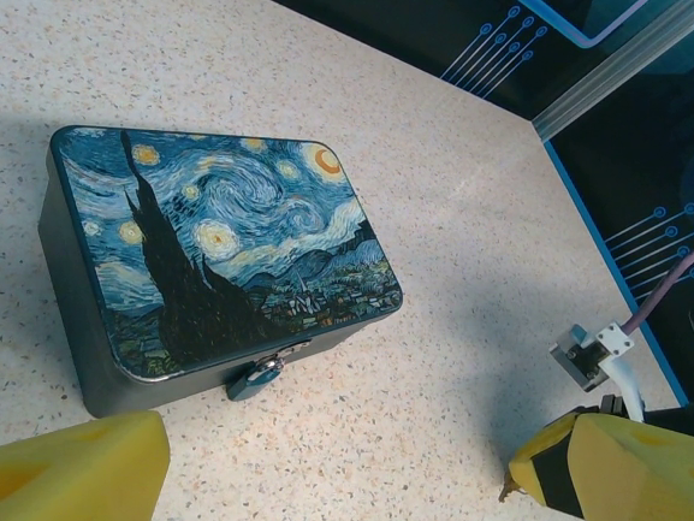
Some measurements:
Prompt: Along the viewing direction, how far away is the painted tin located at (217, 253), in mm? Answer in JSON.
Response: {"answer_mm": 233}

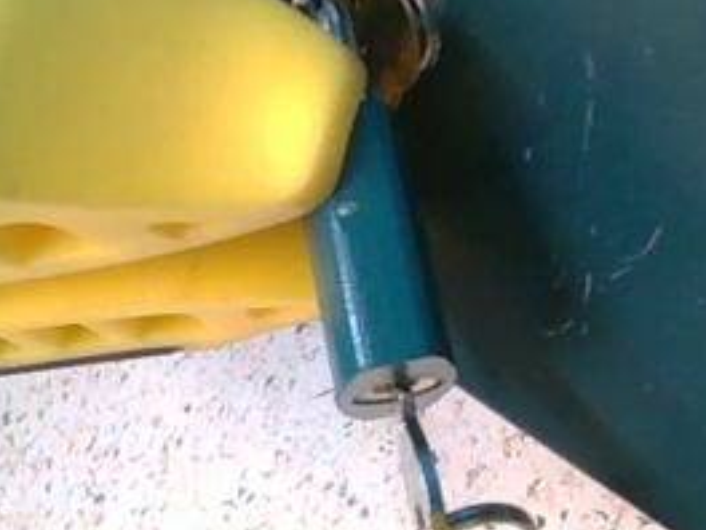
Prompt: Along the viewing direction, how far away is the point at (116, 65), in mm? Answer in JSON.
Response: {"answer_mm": 87}

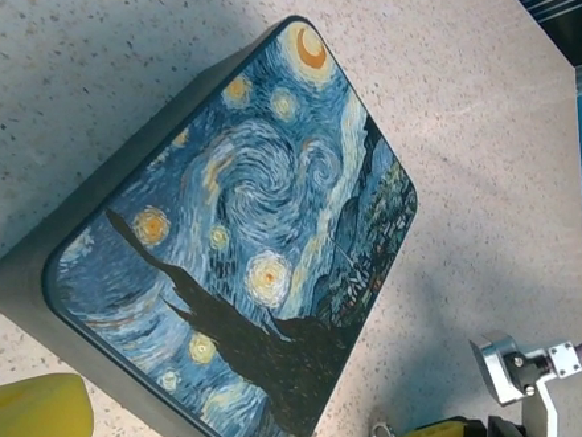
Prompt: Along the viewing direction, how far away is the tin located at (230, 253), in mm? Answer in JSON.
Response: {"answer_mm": 202}

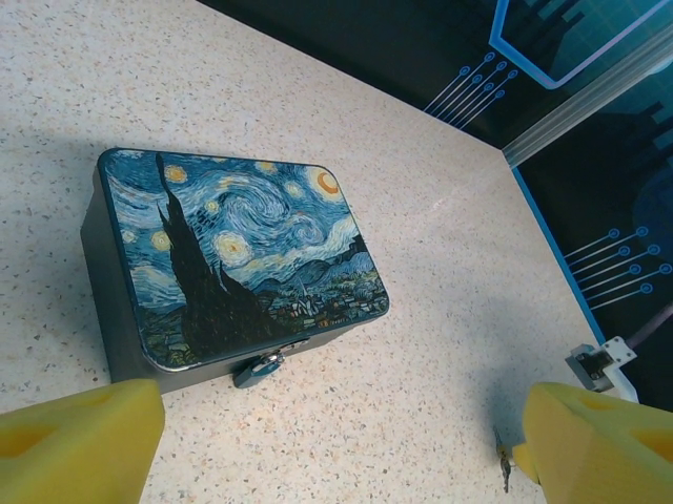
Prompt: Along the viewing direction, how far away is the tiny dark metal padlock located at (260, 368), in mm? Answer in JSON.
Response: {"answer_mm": 261}

